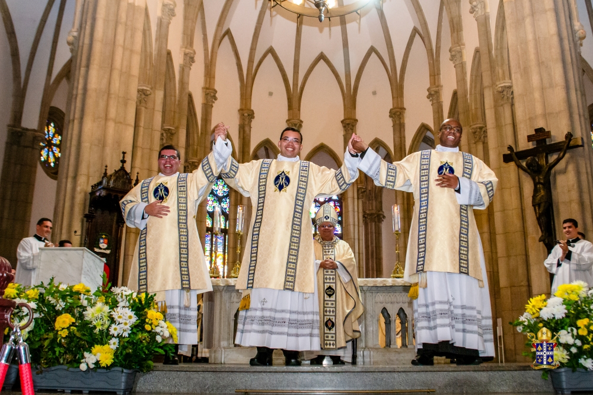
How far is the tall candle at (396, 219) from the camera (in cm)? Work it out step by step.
Opposite edges: (395, 204), (396, 231)
Actual span ≈ 37.7 cm
Span in pixels = √((396 − 395)² + (231 − 204)²) = 27 px
Focal length ≈ 620 px
Depth = focal length × actual span / span in pixels = 620 × 37.7 / 27 = 865.7 cm
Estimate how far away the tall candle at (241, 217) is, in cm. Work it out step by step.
Opposite edges: (242, 204), (239, 233)
Actual span ≈ 40.1 cm
Span in pixels = √((242 − 239)² + (233 − 204)²) = 29 px
Depth = focal length × actual span / span in pixels = 620 × 40.1 / 29 = 857.3 cm
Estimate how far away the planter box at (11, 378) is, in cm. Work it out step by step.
Opposite edges: (14, 364), (7, 389)
Actual span ≈ 17.4 cm
Span in pixels = √((14 − 7)² + (389 − 364)²) = 26 px
Depth = focal length × actual span / span in pixels = 620 × 17.4 / 26 = 414.9 cm
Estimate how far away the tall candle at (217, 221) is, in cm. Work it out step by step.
Opposite edges: (217, 206), (216, 233)
Actual span ≈ 38.2 cm
Span in pixels = √((217 − 216)² + (233 − 206)²) = 27 px
Depth = focal length × actual span / span in pixels = 620 × 38.2 / 27 = 877.2 cm
